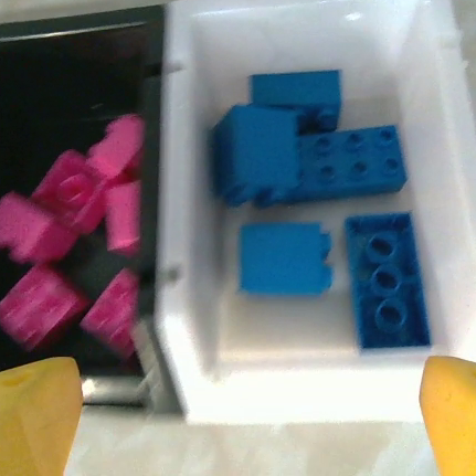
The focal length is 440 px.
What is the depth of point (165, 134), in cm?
17.7
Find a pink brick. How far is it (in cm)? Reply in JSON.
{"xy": [41, 307], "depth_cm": 22.0}
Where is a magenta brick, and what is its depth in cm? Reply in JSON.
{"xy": [70, 191], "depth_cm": 23.6}
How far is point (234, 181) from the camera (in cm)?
20.3
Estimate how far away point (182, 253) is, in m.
0.162
